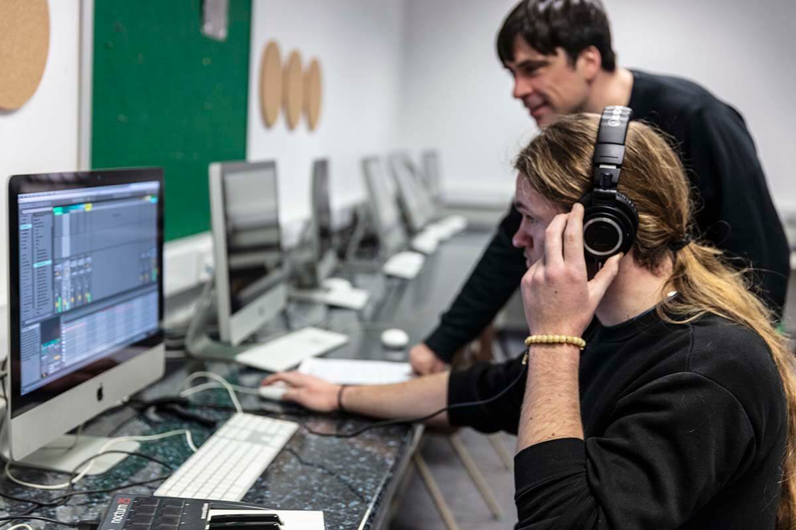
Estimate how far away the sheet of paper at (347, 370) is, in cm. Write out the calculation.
Endpoints: (297, 369), (412, 375)
Real size ≈ 27.6 cm
Apparent size = sqrt((412 - 297)^2 + (375 - 369)^2) = 115 px
Focal length ≈ 740 px
Depth = focal length * real size / apparent size = 740 * 27.6 / 115 = 177.6 cm
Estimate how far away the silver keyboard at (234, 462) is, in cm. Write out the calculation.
Endpoints: (153, 494), (297, 425)
Real size ≈ 26.7 cm
Apparent size = sqrt((297 - 153)^2 + (494 - 425)^2) = 160 px
Depth = focal length * real size / apparent size = 740 * 26.7 / 160 = 123.5 cm
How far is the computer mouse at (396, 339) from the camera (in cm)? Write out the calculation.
Endpoints: (380, 339), (409, 339)
Real size ≈ 8.1 cm
Apparent size = 409 - 380 = 29 px
Depth = focal length * real size / apparent size = 740 * 8.1 / 29 = 206.7 cm
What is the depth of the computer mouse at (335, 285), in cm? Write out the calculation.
Endpoints: (321, 284), (352, 284)
Real size ≈ 11.4 cm
Apparent size = 352 - 321 = 31 px
Depth = focal length * real size / apparent size = 740 * 11.4 / 31 = 272.1 cm
